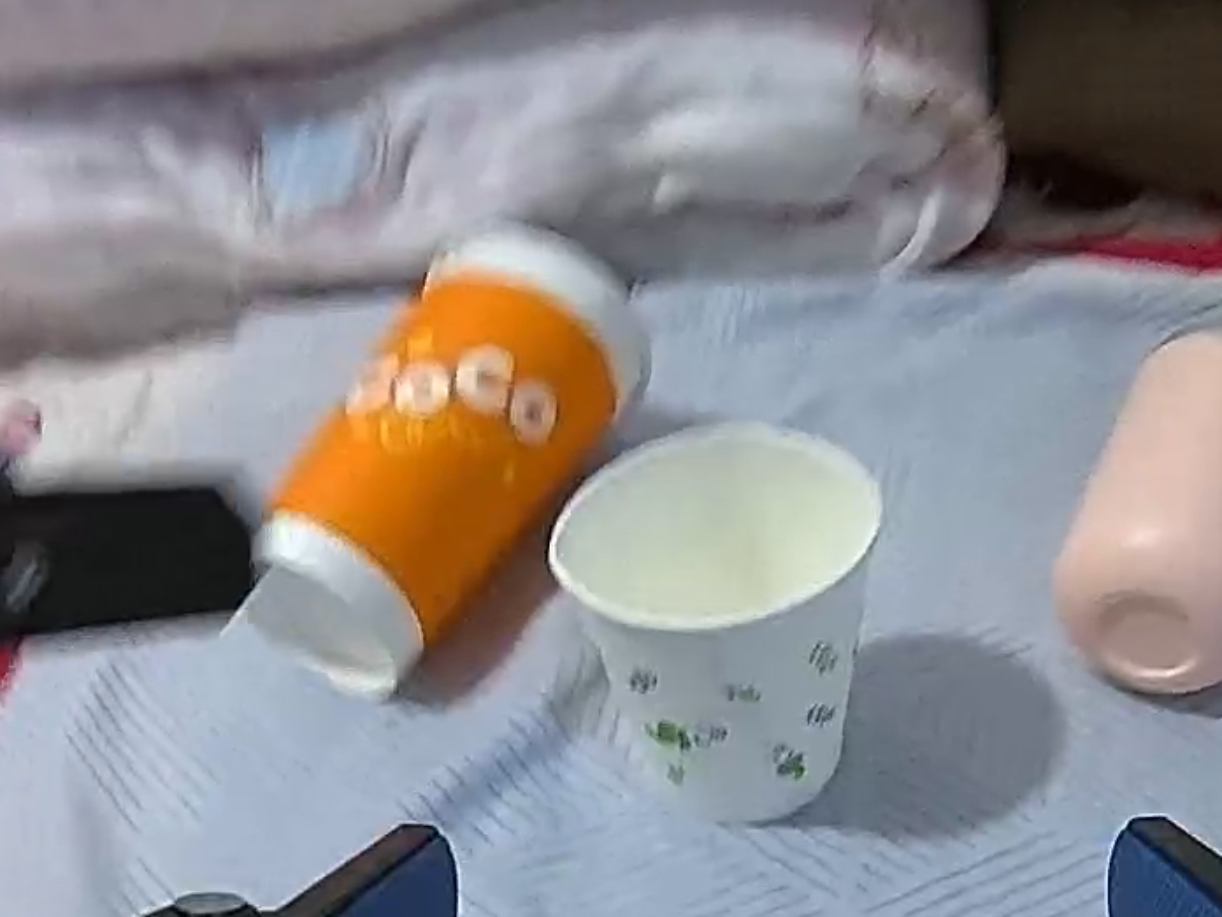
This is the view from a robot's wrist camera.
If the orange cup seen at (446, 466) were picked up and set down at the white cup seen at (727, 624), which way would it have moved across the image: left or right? right
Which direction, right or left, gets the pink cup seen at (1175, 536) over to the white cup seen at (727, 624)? left
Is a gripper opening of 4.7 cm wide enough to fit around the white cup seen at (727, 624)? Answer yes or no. no
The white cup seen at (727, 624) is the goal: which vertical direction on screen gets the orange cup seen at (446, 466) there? down
